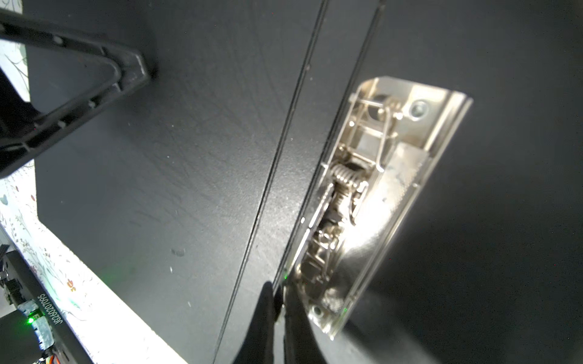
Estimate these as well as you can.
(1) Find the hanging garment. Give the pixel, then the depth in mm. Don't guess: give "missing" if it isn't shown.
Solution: missing
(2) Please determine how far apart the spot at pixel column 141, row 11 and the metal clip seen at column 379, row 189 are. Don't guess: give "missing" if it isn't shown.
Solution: About 147 millimeters
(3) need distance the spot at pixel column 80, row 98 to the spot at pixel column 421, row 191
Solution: About 154 millimeters
